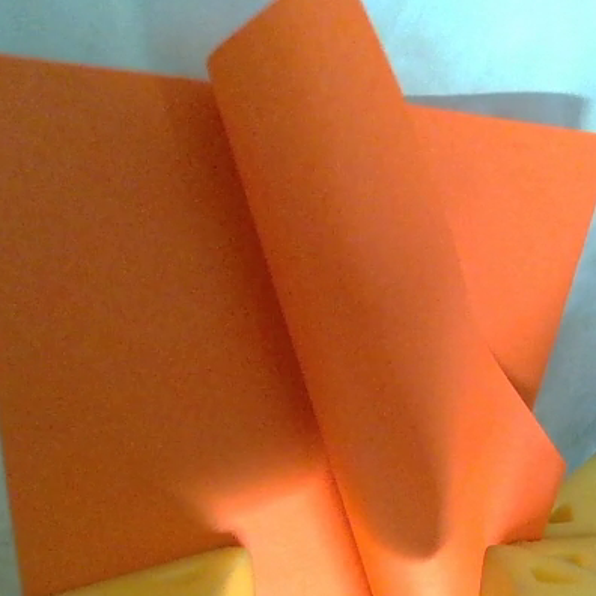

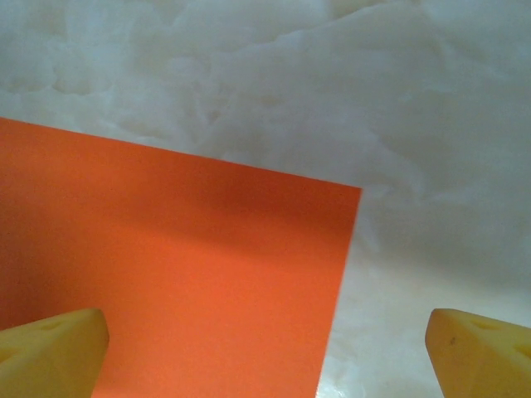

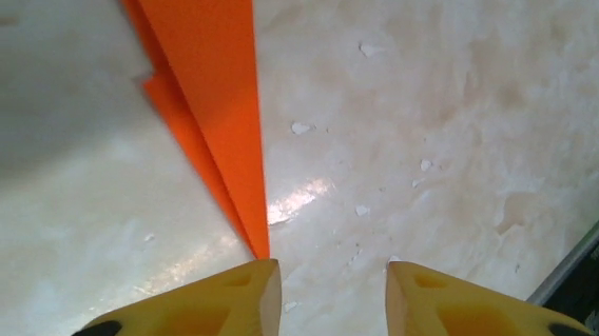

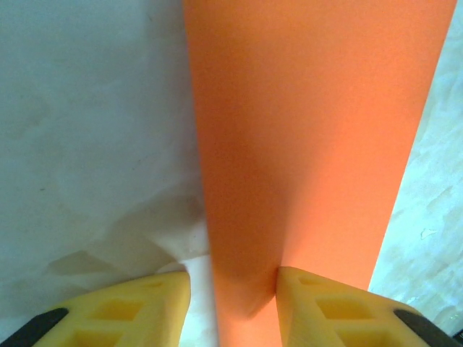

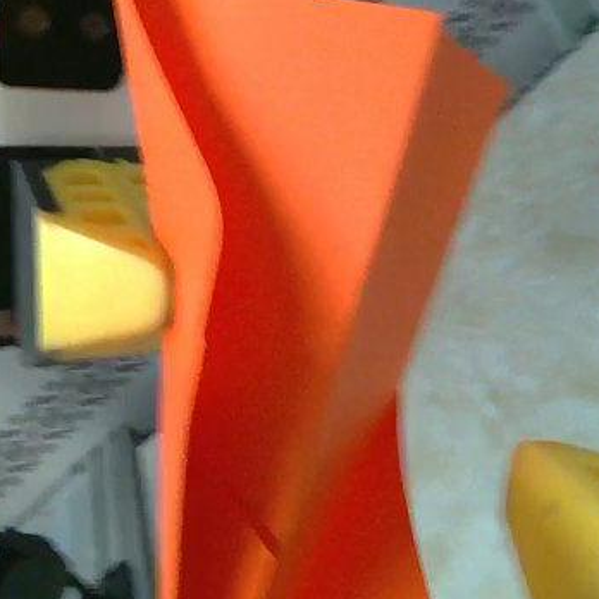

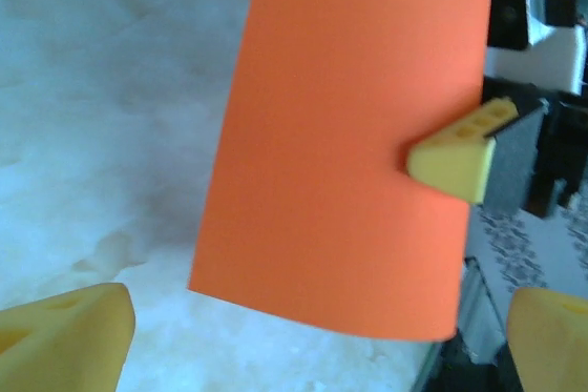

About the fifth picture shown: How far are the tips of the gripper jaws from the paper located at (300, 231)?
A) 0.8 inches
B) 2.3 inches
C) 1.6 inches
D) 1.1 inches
C) 1.6 inches
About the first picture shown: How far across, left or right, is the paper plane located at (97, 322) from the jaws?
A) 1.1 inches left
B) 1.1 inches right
A) 1.1 inches left
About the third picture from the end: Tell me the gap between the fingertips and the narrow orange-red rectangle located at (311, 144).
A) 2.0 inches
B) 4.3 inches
A) 2.0 inches
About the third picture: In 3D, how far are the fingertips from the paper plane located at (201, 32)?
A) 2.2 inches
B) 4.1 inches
B) 4.1 inches
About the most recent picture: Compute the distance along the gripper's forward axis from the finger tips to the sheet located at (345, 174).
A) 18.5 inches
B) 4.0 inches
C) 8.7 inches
B) 4.0 inches
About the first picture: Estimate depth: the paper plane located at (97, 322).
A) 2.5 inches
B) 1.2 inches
A) 2.5 inches
